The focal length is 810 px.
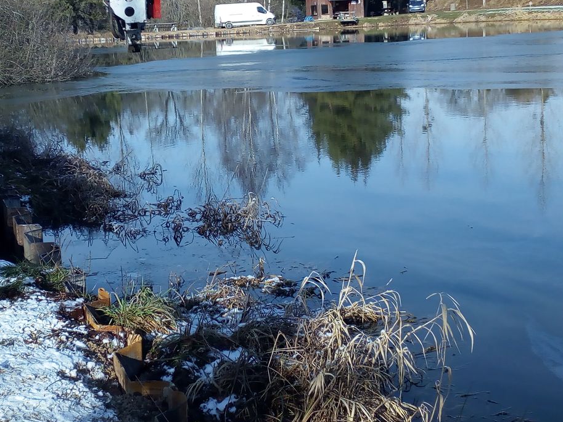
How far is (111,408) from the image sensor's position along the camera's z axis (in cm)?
457

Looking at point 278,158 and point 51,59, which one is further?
point 51,59

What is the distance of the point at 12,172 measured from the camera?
35.4ft

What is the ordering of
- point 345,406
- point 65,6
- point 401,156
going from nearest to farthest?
point 345,406, point 401,156, point 65,6

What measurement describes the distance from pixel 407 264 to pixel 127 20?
3.48 metres

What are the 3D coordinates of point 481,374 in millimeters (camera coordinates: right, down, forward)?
(1272, 1041, 5457)

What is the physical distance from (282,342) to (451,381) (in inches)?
43.1

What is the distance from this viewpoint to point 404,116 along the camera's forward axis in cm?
1533

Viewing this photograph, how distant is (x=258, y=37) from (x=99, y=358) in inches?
1864

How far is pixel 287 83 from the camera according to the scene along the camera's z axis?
72.2 feet

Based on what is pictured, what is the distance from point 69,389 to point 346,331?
1.75 m

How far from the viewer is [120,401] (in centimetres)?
463

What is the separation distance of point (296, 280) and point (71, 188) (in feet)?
13.4

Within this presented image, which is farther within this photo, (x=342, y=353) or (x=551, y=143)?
(x=551, y=143)

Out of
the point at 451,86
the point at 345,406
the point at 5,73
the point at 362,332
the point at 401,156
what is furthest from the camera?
the point at 5,73

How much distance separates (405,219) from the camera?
873cm

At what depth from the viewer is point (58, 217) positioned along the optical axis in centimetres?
941

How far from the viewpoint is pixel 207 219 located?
8887 millimetres

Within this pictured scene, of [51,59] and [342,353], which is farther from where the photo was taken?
[51,59]

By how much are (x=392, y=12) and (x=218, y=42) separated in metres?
22.6

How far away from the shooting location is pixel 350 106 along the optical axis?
17103 millimetres

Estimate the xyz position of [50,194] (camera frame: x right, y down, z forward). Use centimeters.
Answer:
(-290, -20, 995)

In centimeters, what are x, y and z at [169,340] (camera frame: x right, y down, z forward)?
(-78, 89, 560)
